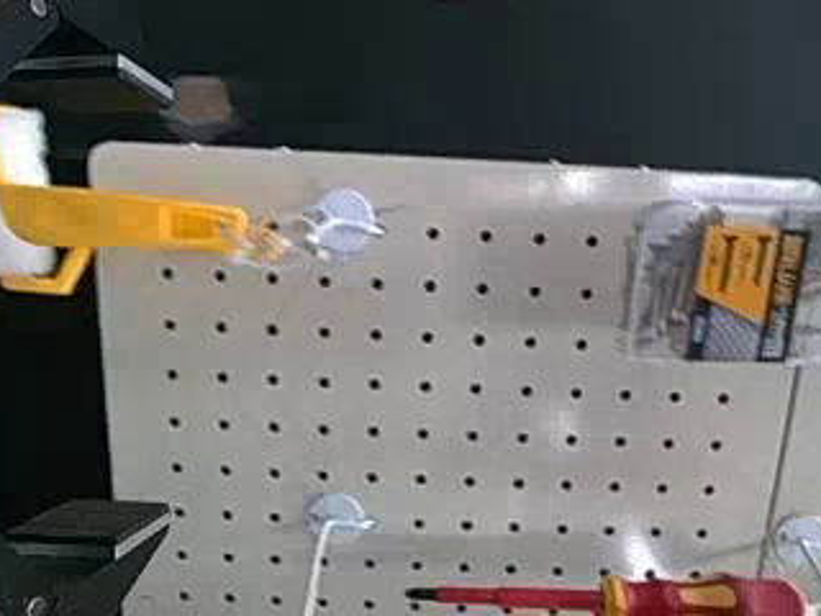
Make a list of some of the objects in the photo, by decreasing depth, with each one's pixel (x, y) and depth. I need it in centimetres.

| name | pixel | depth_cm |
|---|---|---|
| white hook | [339, 514] | 33.2 |
| white pegboard | [463, 378] | 31.8 |
| white hook | [342, 224] | 29.8 |

